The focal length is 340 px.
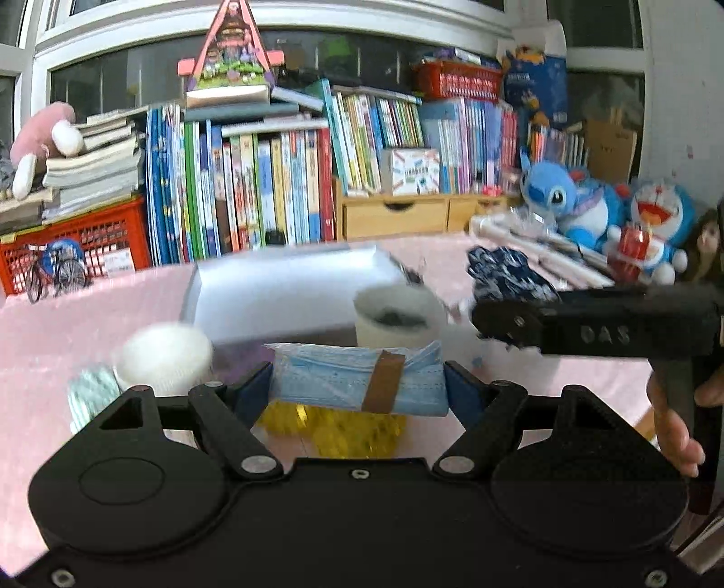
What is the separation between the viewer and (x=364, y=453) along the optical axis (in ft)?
0.664

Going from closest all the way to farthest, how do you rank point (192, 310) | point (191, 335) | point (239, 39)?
point (191, 335), point (192, 310), point (239, 39)

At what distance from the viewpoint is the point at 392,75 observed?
2.719 ft

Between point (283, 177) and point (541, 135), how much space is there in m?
0.625

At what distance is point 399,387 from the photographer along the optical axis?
132mm

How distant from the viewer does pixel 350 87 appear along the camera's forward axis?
24.20 inches

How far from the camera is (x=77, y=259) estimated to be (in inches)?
17.36

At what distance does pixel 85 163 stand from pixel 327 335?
0.496 m

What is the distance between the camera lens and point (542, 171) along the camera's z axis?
64.2 centimetres

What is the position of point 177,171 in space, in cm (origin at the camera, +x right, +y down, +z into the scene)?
(-31.7, -19.9, 50.3)

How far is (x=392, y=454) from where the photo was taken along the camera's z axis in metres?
0.233

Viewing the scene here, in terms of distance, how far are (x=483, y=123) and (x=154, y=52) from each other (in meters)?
0.838

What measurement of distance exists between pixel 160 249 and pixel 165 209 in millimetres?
76

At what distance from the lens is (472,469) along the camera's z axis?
5.6cm

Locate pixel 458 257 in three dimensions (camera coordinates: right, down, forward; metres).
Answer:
(0.181, -0.052, 0.604)

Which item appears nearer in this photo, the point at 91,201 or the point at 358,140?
the point at 91,201

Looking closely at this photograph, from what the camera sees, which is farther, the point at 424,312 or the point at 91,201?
the point at 91,201

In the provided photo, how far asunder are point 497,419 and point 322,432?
0.169m

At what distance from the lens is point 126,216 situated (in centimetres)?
46.5

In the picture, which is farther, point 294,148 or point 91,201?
point 294,148

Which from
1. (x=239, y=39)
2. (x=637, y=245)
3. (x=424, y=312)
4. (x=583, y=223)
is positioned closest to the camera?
(x=424, y=312)

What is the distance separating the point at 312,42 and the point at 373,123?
11.95 inches

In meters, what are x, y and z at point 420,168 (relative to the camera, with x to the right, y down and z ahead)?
(0.127, -0.246, 0.675)
